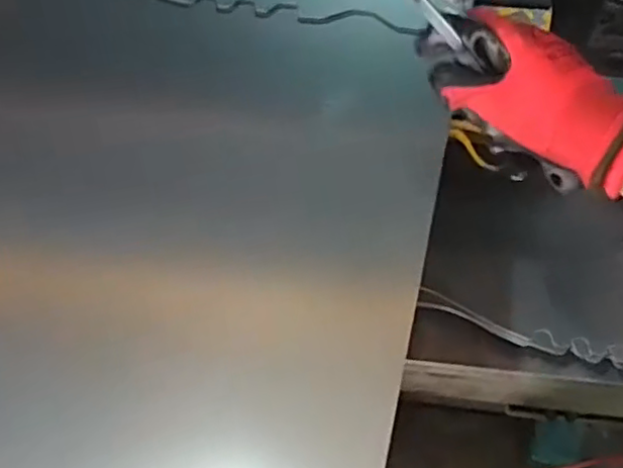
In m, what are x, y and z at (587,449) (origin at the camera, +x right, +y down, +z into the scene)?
(0.526, 0.399, 1.185)

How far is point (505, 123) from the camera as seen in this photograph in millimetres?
336

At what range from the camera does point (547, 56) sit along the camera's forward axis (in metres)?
0.320

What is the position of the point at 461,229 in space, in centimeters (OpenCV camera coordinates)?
(18.3, -0.6, 74.4)

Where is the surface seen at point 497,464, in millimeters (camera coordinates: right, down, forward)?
(357, 419, 1204)

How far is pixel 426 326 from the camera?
757 mm

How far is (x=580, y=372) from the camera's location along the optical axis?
2.339 ft

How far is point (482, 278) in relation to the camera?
725 mm

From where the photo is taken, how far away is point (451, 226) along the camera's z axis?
0.749m

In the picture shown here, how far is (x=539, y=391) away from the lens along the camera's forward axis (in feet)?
2.570

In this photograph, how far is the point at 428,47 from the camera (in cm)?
40.3

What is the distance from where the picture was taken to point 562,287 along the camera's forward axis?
0.698 m
